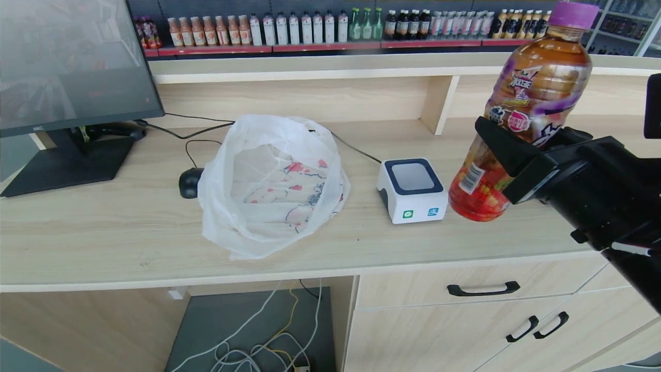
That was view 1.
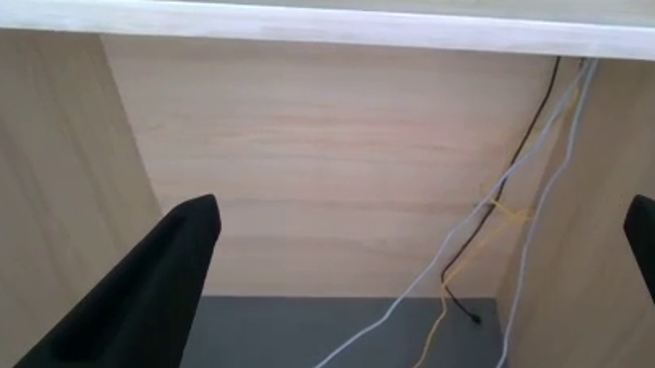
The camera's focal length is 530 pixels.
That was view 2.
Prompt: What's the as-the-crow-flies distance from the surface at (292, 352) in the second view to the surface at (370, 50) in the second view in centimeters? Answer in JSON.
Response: {"estimate_cm": 67.3}

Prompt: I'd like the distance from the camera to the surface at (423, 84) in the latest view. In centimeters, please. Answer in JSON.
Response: {"estimate_cm": 86.7}

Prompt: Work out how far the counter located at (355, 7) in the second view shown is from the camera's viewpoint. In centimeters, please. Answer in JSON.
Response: {"estimate_cm": 24.4}

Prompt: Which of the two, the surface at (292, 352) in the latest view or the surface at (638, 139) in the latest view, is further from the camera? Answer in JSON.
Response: {"estimate": "surface at (292, 352) in the latest view"}

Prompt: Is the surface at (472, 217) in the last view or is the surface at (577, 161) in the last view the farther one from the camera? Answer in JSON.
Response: {"estimate": "surface at (472, 217) in the last view"}

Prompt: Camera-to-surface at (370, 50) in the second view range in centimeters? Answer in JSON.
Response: {"estimate_cm": 83.6}

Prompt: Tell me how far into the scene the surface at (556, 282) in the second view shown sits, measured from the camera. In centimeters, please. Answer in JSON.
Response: {"estimate_cm": 89.3}

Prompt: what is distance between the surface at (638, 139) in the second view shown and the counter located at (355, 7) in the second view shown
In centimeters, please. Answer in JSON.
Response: {"estimate_cm": 57.7}

